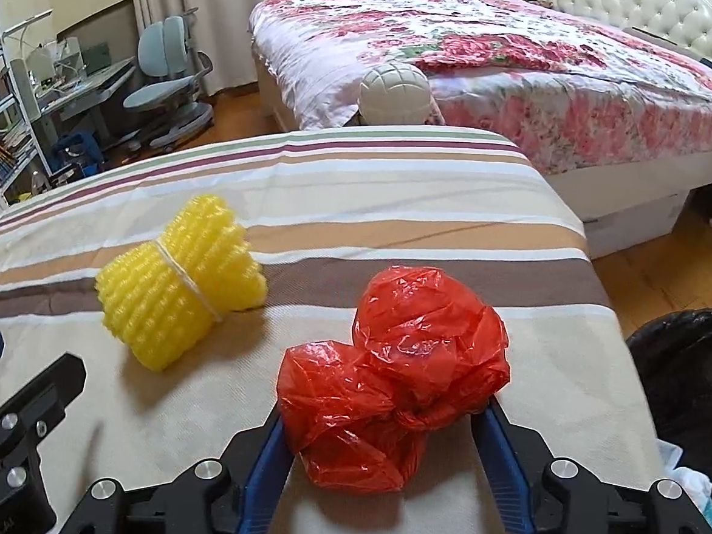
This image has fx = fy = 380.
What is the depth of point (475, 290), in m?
0.17
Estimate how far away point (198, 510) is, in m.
0.06
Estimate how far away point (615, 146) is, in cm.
65.5
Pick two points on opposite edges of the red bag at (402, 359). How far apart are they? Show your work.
Physical span ≈ 6.8 cm
Edge pixels: (303, 460), (471, 291)
Apparent span = √((471 − 303)² + (460 − 291)²) = 238 px
